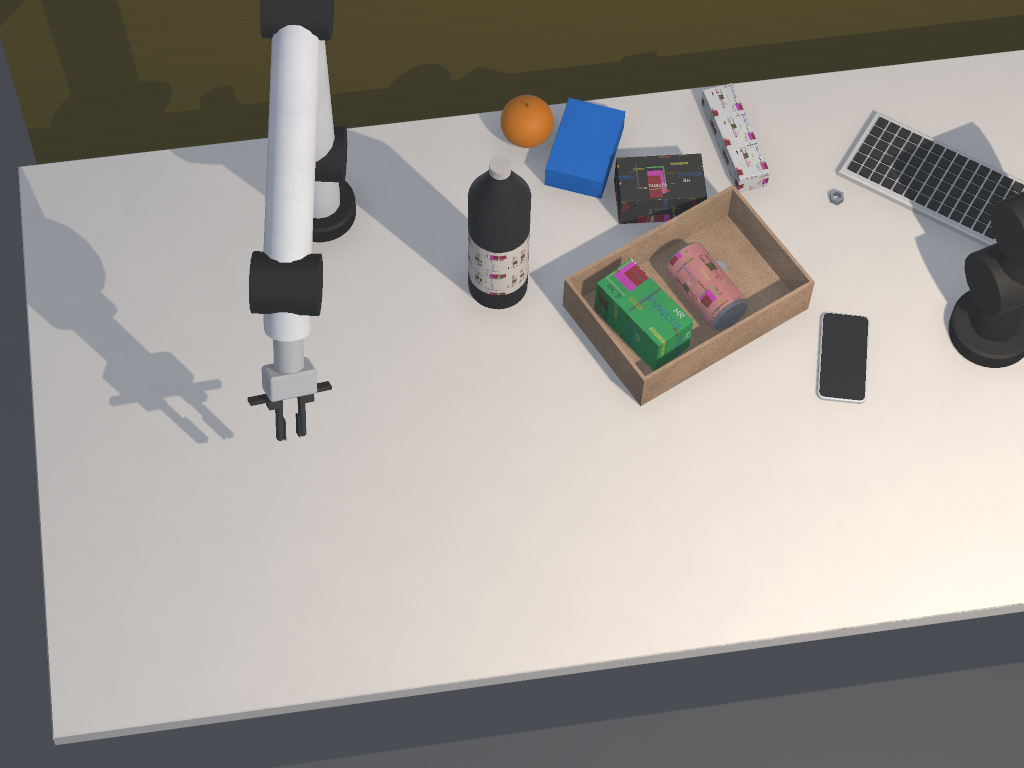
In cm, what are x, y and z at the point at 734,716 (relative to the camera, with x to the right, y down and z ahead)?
(38.8, 58.0, 400.4)

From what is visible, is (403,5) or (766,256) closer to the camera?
(766,256)

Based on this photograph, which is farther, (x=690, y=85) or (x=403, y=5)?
(x=690, y=85)

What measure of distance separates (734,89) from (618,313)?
452 millimetres

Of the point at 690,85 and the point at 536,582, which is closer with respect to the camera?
the point at 536,582

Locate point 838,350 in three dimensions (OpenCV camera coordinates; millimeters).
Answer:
(473, -49, 3329)

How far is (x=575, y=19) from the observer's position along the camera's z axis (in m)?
3.718

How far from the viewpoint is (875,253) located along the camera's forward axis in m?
3.420

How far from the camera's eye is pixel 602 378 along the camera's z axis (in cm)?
331.0

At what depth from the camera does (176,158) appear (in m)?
3.483

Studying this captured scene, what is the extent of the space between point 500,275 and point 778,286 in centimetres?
42.3

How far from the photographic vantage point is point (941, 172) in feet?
11.388

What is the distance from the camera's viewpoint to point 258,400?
307.1cm

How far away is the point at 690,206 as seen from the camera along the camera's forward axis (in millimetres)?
3408

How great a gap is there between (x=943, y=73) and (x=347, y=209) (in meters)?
0.961

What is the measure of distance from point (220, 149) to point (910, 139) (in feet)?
3.446

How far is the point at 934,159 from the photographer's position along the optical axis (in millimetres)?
3482
